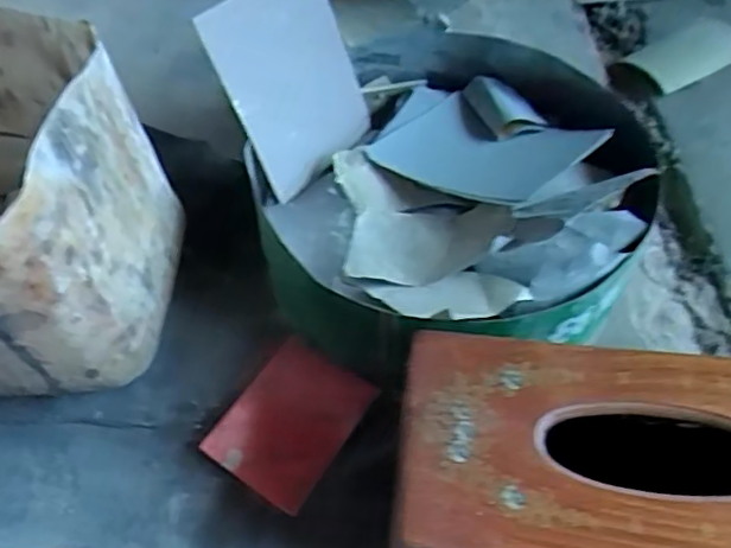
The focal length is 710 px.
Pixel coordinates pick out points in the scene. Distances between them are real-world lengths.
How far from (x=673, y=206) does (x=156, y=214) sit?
0.417 metres

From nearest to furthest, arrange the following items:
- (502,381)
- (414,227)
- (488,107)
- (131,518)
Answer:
(502,381) < (131,518) < (414,227) < (488,107)

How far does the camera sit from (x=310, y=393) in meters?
0.474

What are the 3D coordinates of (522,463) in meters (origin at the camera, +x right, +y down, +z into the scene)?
(0.079, 0.095, 0.356)

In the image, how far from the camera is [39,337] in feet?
1.289

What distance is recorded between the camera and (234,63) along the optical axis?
1.561 ft

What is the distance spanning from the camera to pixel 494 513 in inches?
13.47

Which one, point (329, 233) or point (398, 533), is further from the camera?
point (329, 233)

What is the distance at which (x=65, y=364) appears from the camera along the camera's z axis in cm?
42.1

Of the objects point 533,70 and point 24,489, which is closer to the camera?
point 24,489

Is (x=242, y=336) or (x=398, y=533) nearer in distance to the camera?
(x=398, y=533)

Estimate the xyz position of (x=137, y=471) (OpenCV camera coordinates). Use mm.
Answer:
(-146, 127, 455)

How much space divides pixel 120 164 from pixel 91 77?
0.170 feet

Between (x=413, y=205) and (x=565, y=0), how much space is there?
0.391 m

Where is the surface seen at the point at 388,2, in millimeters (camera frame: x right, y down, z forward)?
(19, -222, 582)

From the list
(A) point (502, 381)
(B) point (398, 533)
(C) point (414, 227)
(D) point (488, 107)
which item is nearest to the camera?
(B) point (398, 533)

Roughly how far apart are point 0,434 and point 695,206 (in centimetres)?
55.3

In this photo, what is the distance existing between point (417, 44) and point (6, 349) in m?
0.394

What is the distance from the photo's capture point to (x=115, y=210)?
1.365 feet

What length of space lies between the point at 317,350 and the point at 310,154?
0.497ft

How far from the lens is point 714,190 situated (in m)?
0.596

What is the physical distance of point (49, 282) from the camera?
1.200ft

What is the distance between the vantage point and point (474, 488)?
34.9cm
